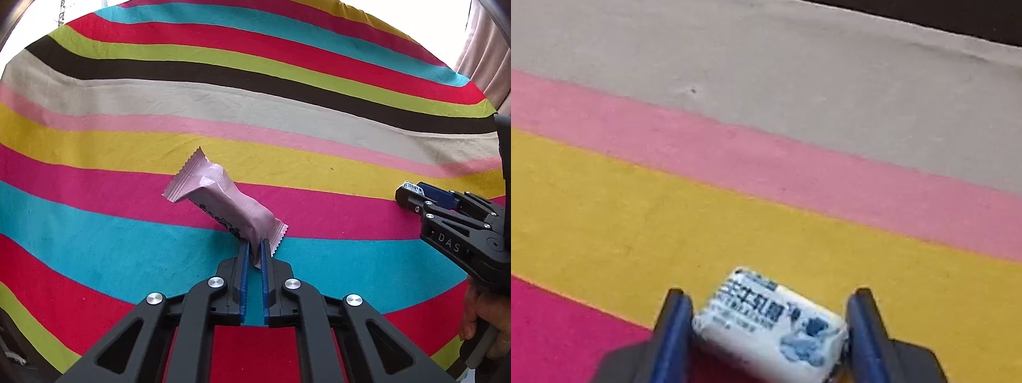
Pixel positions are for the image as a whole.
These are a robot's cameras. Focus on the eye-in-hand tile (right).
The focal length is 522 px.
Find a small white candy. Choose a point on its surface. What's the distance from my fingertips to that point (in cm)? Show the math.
Where the fingertips would meet: pixel (777, 321), depth: about 12.9 cm
Small white candy: pixel (772, 343), depth: about 11.2 cm
Forward = object depth - fingertip depth = 11.2 - 12.9 = -1.7 cm
Right of the fingertips: about -0.1 cm
Down from the fingertips: about 0.0 cm
Distance = sqrt(forward^2 + right^2 + down^2) = sqrt((-1.7)^2 + (-0.1)^2 + 0.0^2) = 1.7 cm
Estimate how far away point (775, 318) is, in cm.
11.5
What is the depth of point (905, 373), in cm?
9.0
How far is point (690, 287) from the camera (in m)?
0.135
